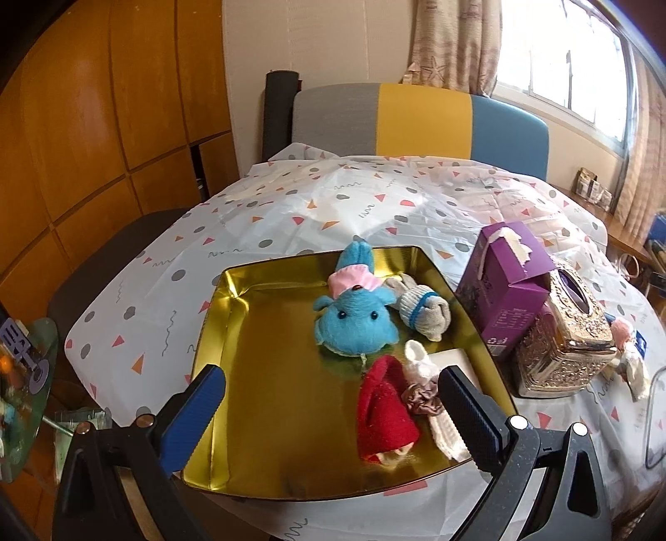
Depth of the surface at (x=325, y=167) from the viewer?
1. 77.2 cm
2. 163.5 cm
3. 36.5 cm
1
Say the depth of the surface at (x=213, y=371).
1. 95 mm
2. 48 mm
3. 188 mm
1
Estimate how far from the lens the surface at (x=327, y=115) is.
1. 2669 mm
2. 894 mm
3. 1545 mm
2
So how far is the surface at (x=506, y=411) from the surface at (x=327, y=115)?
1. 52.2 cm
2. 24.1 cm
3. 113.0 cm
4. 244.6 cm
3
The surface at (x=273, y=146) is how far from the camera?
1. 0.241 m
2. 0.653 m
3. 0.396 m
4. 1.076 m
4
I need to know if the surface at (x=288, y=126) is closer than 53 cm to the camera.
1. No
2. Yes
1
